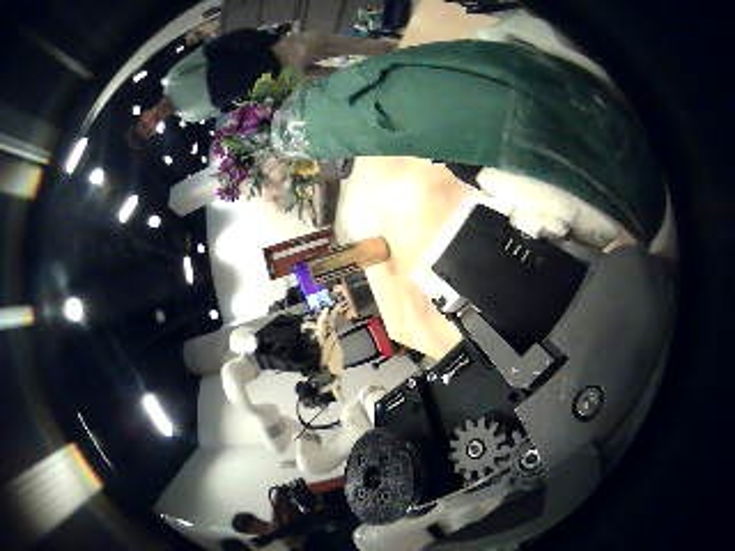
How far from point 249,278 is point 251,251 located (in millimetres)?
668

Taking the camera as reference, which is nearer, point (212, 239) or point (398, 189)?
point (398, 189)

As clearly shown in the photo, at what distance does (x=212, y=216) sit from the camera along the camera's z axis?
3.493 metres

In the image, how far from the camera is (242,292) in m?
3.698

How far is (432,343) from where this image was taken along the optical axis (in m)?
0.511

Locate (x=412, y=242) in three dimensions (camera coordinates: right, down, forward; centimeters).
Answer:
(13.8, -7.8, 46.4)

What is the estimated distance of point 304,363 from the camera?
0.981ft

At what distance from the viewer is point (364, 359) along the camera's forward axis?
191.7cm

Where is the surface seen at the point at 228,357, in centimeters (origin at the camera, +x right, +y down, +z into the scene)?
(-237.8, 154.1, 245.3)

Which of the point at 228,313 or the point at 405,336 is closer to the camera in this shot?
the point at 405,336

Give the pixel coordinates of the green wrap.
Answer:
(474, 111)

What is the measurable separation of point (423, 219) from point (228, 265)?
4.692m

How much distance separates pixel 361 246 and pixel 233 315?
14.690 ft

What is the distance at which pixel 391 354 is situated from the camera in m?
1.890

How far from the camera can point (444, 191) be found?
0.994 feet

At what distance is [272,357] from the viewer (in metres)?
0.287

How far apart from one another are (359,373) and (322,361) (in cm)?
238.9

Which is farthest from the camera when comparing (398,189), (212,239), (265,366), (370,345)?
(212,239)
